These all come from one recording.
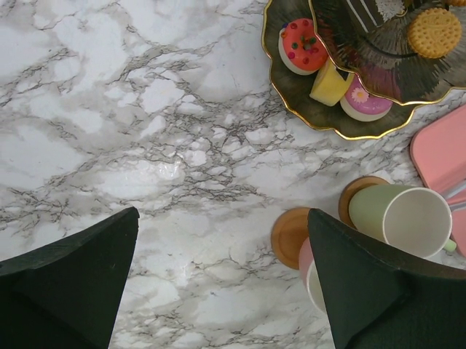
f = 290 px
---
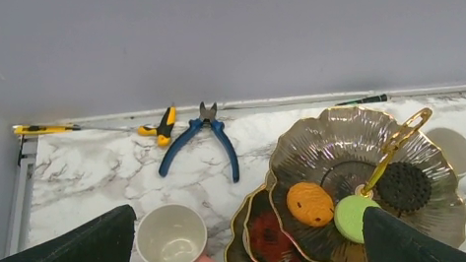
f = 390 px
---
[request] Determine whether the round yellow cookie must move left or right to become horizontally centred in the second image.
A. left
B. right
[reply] A. left
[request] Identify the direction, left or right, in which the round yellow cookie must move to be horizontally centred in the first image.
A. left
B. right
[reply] A. left
